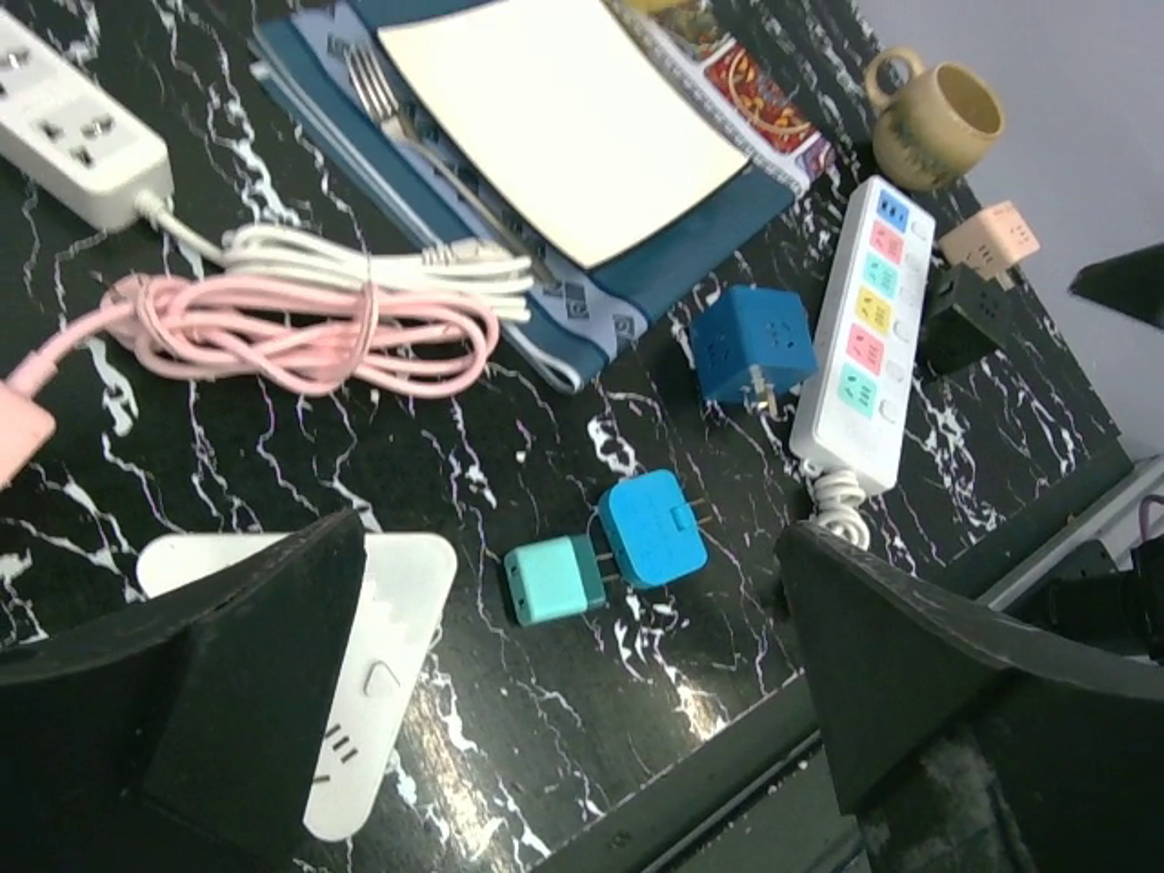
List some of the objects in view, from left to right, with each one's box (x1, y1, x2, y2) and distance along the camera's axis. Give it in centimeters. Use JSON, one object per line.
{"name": "white power strip", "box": [0, 9, 175, 231], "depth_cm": 34.5}
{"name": "pink cable", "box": [7, 275, 498, 398], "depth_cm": 36.1}
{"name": "white cable", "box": [136, 193, 533, 322], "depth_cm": 40.9}
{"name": "white power strip", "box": [136, 533, 457, 842], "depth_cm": 32.6}
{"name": "blue placemat", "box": [253, 0, 797, 393], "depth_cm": 46.6}
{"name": "metal fork", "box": [346, 45, 558, 287], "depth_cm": 46.3}
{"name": "teal plug adapter", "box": [504, 535, 606, 626], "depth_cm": 37.8}
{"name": "blue plug adapter", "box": [598, 469, 707, 589], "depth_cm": 42.5}
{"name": "blue plug adapter", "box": [689, 286, 817, 407], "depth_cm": 45.3}
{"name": "white power strip", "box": [789, 176, 935, 526], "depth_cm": 51.1}
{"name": "white cable", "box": [804, 464, 869, 551], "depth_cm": 48.6}
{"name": "tan ceramic mug", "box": [864, 47, 1004, 191], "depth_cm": 62.0}
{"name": "black plug adapter", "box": [918, 266, 1011, 375], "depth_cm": 56.8}
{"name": "beige plug adapter", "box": [938, 200, 1040, 289], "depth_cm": 64.3}

